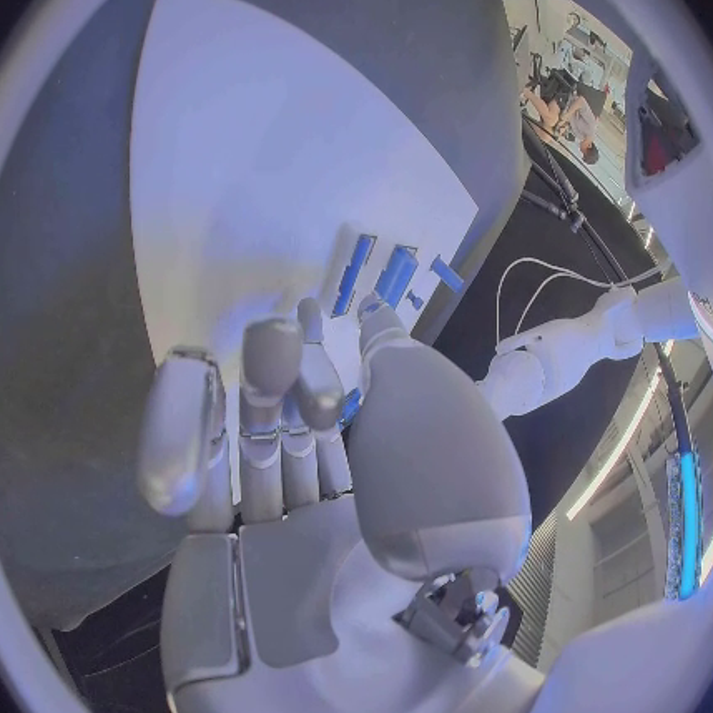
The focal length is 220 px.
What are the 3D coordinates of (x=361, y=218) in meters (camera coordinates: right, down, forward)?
(0.003, -0.074, 0.139)

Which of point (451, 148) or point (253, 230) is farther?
point (451, 148)

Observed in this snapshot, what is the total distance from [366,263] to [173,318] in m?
0.122

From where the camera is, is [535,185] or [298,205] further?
[535,185]

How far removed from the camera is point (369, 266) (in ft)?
0.518

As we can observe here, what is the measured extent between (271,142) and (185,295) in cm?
6.4

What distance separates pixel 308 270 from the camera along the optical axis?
0.437 feet

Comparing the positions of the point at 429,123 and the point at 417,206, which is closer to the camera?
the point at 429,123

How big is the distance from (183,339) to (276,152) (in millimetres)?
83

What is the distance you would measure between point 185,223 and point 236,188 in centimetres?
2.3

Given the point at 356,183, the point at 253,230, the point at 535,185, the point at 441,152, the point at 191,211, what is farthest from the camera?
the point at 535,185

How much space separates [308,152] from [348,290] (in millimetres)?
82

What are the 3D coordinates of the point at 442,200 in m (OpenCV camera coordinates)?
(0.090, -0.131, 0.203)

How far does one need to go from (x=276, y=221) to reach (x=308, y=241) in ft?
0.082

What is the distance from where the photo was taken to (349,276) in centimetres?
15.1

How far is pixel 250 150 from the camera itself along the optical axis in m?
0.068

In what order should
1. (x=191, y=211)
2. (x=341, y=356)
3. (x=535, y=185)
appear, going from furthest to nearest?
(x=535, y=185) > (x=341, y=356) > (x=191, y=211)

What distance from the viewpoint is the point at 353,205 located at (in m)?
0.127

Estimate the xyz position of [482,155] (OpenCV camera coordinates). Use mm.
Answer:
(154, -198, 207)

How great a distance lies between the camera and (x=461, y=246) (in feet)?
1.099

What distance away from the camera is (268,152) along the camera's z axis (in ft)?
0.243

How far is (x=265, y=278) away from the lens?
112 millimetres

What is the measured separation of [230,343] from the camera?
11.9 centimetres
